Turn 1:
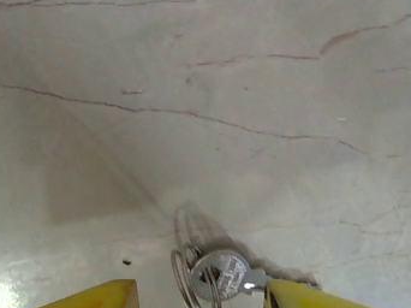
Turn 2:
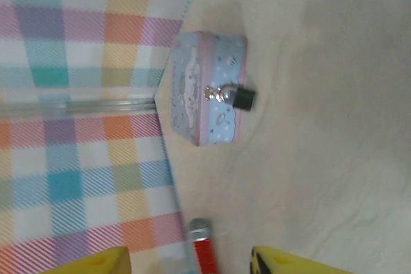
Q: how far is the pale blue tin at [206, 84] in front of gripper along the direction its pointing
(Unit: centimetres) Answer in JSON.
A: {"answer_cm": 35}
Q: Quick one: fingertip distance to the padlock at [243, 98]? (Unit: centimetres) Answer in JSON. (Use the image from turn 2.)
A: {"answer_cm": 35}
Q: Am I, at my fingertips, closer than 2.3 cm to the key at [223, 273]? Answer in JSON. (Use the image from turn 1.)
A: {"answer": false}
